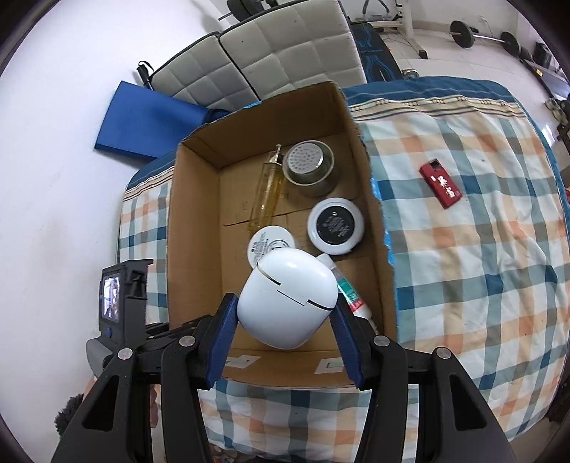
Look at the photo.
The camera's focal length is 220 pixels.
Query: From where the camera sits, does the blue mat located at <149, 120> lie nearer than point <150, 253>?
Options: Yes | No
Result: No
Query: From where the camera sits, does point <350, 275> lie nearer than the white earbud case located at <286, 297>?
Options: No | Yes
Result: No
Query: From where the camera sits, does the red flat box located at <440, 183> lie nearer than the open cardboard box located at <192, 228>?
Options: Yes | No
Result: Yes
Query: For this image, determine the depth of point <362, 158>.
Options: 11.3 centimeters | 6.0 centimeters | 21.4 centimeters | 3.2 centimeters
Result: 21.4 centimeters
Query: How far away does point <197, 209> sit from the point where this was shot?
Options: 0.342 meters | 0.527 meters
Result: 0.342 meters
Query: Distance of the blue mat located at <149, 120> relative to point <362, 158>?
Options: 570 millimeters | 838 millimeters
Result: 838 millimeters
